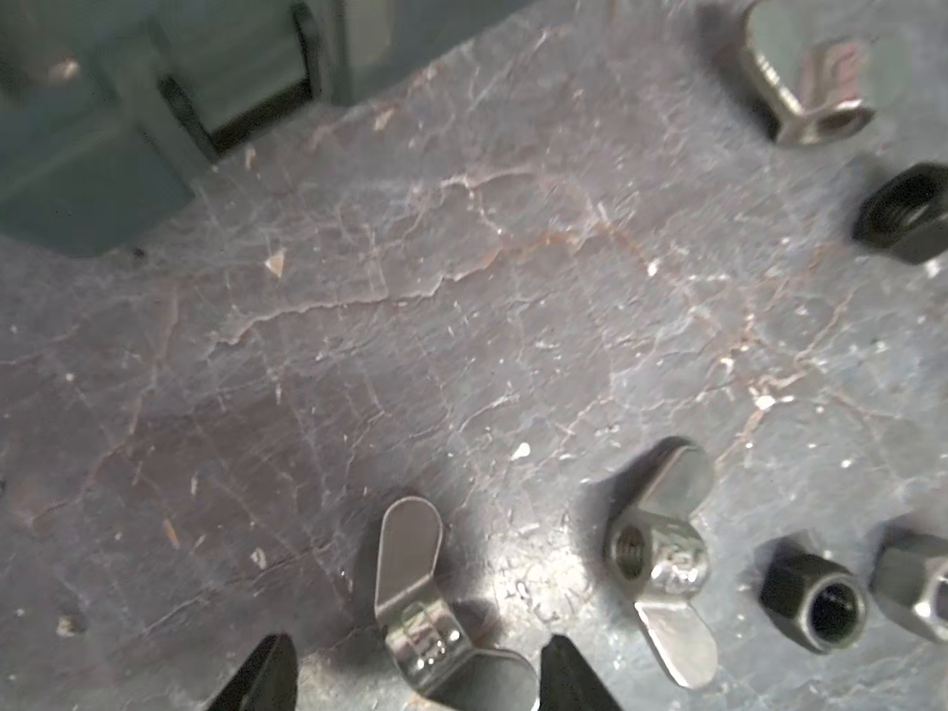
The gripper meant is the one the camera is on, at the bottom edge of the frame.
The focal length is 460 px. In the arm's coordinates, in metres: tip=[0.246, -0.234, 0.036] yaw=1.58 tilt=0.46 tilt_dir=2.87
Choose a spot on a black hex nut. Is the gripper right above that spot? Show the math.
Black hex nut: at (926, 209)
Going straight down, the gripper lands at: (402, 641)
Error right in the picture ≈ 0.131 m
Error up in the picture ≈ 0.095 m
Picture right, in the arm's axes = (cos(yaw), sin(yaw)) = (cos(1.58), sin(1.58)) = (-0.009, 1.000)
Picture up, in the arm's axes = (-sin(yaw), cos(yaw)) = (-1.000, -0.009)
Move = error right * picture right + error up * picture up = 0.131 * (-0.009, 1.000) + 0.095 * (-1.000, -0.009) = (-0.096, 0.130) m
Goal = tip + move = (0.246, -0.234) + (-0.096, 0.130) = (0.150, -0.104) m
Distance to move = sqrt((-0.096)^2 + 0.130^2) = 0.162 m
Lined up (within 0.02 m)? 0.162 >= 0.02, so no
